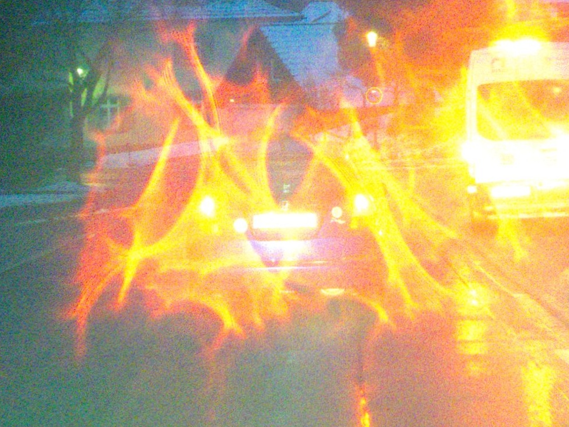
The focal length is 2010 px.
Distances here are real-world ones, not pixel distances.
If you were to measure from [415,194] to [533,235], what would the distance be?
11932 millimetres

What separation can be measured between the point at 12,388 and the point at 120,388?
83 cm

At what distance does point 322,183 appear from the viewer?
16.4 metres

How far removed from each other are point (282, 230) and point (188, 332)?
3.67 feet

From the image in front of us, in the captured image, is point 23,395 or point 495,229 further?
point 495,229

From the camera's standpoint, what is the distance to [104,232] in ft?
53.6

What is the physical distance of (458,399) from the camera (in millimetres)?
11620

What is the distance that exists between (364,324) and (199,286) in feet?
4.56

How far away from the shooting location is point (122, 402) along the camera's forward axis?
11.8m

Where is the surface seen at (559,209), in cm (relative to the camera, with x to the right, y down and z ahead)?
(387, -5, 2814)

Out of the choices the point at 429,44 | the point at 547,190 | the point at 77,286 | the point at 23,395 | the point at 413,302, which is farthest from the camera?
the point at 429,44

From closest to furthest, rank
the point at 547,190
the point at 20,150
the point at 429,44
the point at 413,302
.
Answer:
the point at 413,302 < the point at 547,190 < the point at 20,150 < the point at 429,44

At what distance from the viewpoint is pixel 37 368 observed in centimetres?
1402

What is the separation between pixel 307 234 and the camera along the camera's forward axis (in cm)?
1634

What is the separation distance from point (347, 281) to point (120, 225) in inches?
74.5

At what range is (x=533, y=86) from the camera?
2808cm

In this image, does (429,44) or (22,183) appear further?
(429,44)

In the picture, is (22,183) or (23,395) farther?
(22,183)

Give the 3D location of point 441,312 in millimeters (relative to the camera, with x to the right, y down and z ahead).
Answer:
(1380, 863, 17637)

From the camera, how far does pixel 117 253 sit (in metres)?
16.4

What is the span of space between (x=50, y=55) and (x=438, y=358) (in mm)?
44146

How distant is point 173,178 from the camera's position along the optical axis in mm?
16409

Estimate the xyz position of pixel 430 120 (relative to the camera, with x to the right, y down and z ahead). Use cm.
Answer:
(543, -343, 7448)
